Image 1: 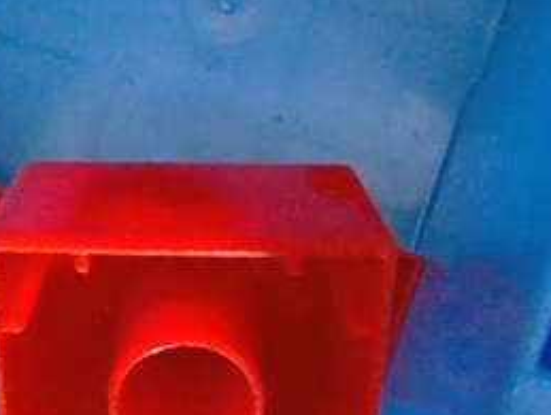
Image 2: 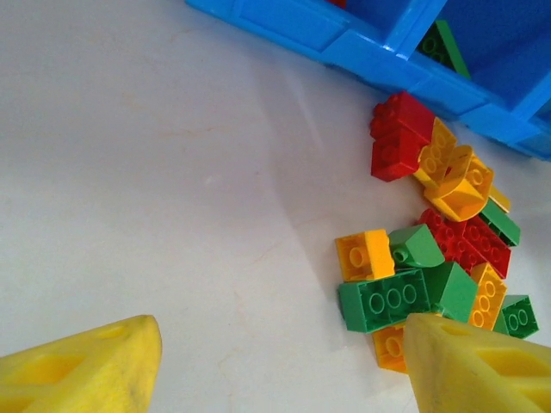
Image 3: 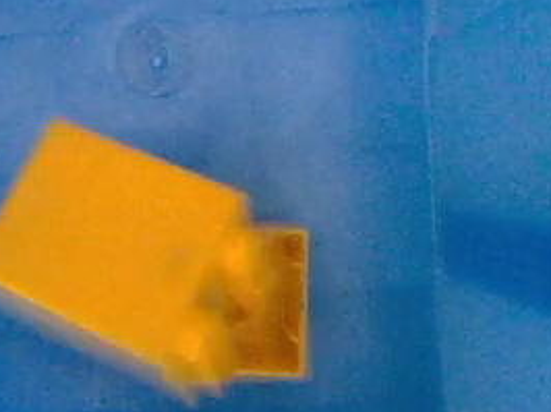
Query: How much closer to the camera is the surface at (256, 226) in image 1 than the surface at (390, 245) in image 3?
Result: 13.3 centimetres
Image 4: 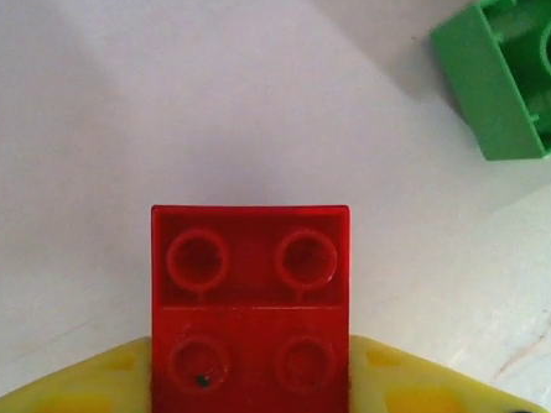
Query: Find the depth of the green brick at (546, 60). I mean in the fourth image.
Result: 9.2 centimetres
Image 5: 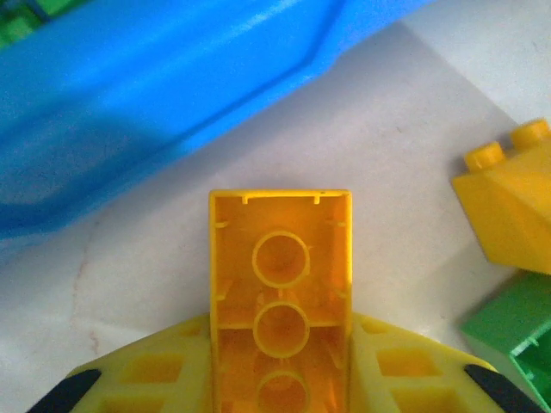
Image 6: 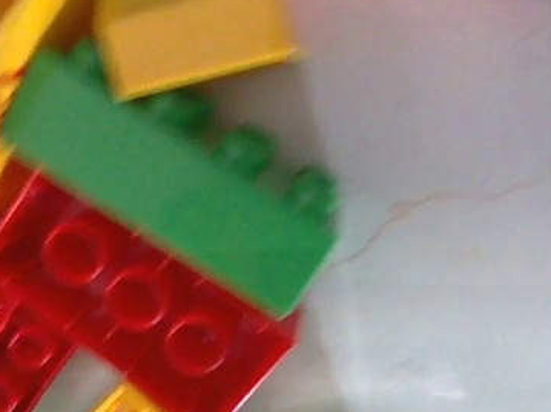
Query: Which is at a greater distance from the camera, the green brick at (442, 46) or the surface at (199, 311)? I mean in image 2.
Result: the green brick at (442, 46)
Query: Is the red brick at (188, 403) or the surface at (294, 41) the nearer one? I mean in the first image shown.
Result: the red brick at (188, 403)
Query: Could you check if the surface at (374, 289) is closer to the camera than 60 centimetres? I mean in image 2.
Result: yes
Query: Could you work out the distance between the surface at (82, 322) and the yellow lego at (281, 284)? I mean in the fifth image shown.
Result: 6.1 centimetres
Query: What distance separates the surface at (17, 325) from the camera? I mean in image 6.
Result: 13.4 centimetres
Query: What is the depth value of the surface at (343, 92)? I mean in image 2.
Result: 28.5 centimetres
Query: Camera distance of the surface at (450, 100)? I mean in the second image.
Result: 28.8 centimetres
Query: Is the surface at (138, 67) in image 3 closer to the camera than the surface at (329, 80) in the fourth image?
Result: no
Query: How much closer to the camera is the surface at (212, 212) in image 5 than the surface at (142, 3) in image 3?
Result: 11.3 centimetres
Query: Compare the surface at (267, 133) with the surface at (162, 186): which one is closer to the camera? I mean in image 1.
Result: the surface at (162, 186)
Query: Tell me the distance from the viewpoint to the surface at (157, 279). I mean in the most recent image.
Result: 12.6 centimetres
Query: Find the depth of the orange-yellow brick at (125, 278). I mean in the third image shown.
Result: 15.3 centimetres
